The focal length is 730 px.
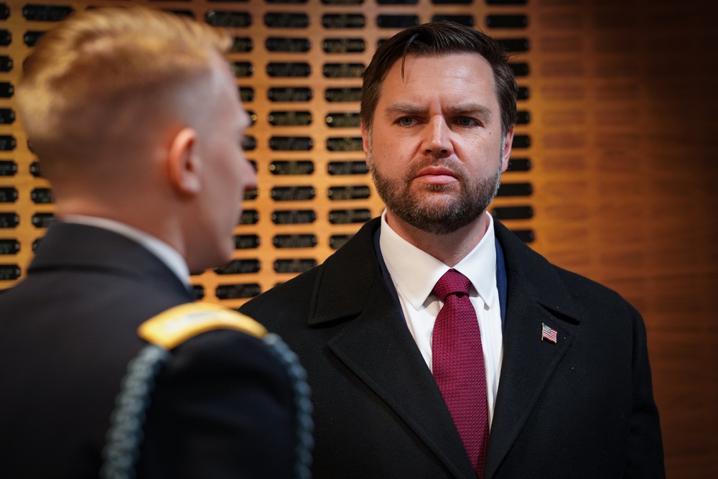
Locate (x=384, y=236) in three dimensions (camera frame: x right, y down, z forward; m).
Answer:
(0.07, -0.01, 2.07)

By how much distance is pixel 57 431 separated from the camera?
2.63ft

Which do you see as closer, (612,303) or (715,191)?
(612,303)

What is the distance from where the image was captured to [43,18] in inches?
129

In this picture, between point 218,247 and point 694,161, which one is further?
point 694,161

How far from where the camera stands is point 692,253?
368cm

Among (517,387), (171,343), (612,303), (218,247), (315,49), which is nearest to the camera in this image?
(171,343)

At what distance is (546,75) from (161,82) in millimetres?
3023

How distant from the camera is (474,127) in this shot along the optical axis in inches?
80.5

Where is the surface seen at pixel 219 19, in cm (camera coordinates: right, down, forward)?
(-65, -103, 342)

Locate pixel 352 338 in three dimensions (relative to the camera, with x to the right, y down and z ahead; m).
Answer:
(-0.02, 0.26, 1.90)

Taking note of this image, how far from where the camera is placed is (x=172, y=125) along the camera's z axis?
928 mm

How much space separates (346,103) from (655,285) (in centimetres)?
178

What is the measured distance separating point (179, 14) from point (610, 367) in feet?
8.12

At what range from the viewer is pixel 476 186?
78.6 inches

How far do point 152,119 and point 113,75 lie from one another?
7 cm

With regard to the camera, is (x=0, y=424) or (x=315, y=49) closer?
(x=0, y=424)

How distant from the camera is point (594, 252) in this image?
3627 millimetres

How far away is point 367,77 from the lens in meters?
2.23

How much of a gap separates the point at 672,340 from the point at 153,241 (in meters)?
3.29

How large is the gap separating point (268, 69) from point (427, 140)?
5.54 ft

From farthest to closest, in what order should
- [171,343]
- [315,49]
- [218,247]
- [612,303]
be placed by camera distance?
[315,49]
[612,303]
[218,247]
[171,343]

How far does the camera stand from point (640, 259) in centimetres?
365
